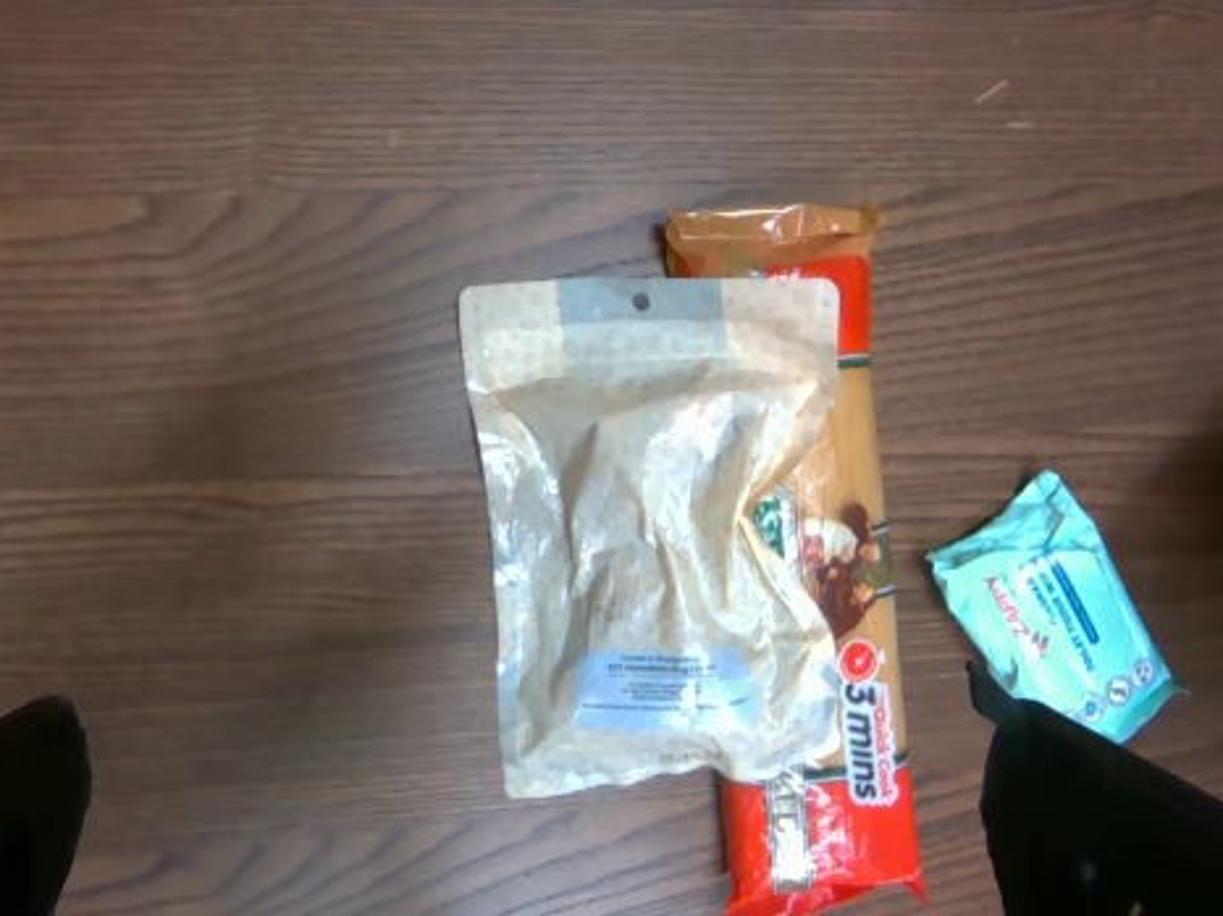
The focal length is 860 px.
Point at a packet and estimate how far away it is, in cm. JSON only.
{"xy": [1030, 578], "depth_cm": 39.5}
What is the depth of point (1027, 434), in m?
0.417
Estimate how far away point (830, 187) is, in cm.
39.9
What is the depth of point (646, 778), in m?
0.399
